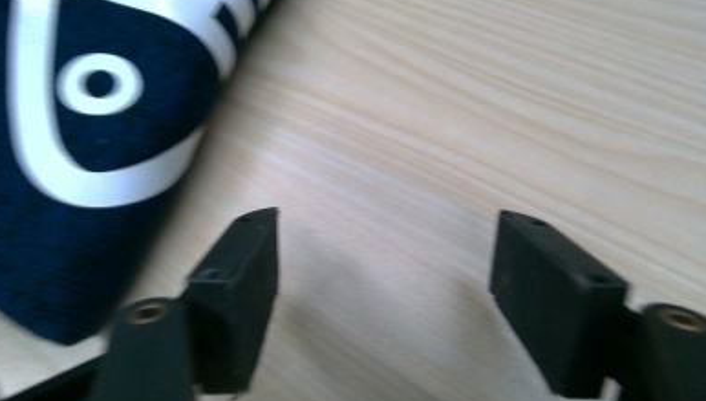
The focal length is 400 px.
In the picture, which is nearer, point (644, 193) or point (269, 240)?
point (269, 240)

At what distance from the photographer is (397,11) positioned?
18.1 centimetres

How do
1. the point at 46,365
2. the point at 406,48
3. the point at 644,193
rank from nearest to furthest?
the point at 46,365, the point at 644,193, the point at 406,48

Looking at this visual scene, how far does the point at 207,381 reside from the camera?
6.9 centimetres

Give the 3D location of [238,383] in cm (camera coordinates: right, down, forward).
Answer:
(-2.0, 3.2, 6.9)

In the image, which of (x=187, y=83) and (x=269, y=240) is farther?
(x=187, y=83)

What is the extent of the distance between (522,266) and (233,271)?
57mm

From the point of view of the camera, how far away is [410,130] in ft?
0.490

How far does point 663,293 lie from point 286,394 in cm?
11.5

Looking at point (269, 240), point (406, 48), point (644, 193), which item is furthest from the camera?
point (406, 48)

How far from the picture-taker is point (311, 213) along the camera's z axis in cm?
13.4

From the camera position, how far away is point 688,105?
0.503 feet

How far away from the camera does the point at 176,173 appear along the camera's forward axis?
0.134m

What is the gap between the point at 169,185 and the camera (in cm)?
13.2

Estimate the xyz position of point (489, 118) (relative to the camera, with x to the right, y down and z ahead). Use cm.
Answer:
(5.2, -3.1, 15.2)

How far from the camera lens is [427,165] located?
0.466ft

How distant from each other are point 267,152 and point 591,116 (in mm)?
123

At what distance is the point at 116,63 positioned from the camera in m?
0.130

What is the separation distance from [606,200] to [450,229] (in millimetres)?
55

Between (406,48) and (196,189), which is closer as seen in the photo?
(196,189)

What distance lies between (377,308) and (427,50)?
111 mm

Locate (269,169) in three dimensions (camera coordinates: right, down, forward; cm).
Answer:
(-3.0, -1.1, 14.2)

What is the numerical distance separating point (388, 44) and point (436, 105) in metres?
0.038
